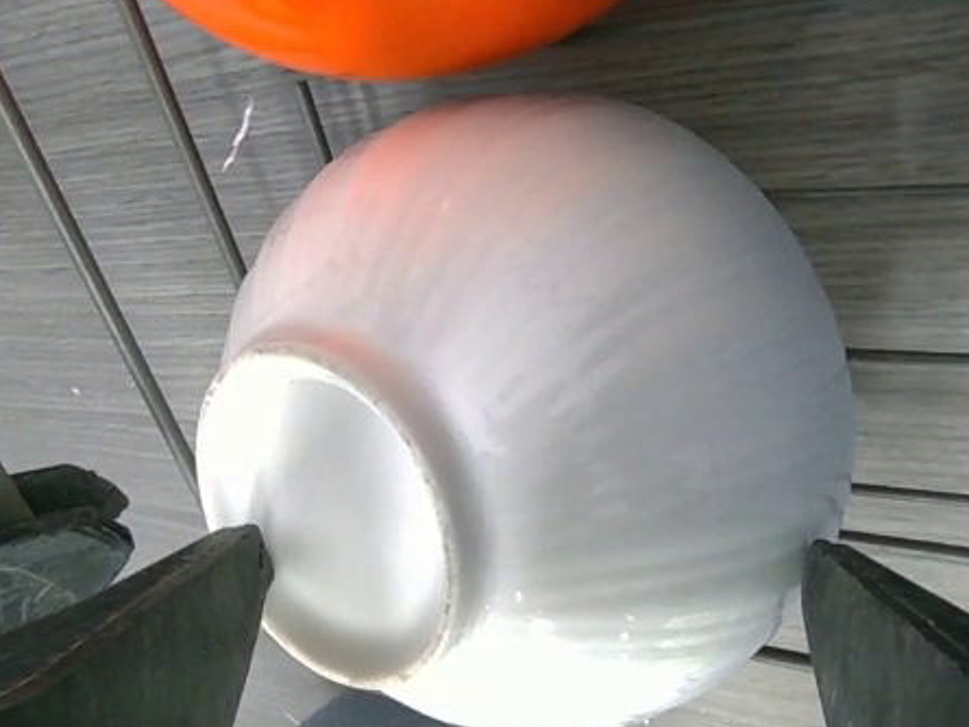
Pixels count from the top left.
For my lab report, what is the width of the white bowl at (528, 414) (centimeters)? Something like 10.3 centimeters.
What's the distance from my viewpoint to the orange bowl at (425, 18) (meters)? 0.123 meters from the camera.
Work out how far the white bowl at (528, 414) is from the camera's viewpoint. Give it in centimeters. It's 12.5 centimeters away.
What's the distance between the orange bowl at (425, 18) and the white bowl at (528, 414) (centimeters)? Roughly 5.4 centimeters.
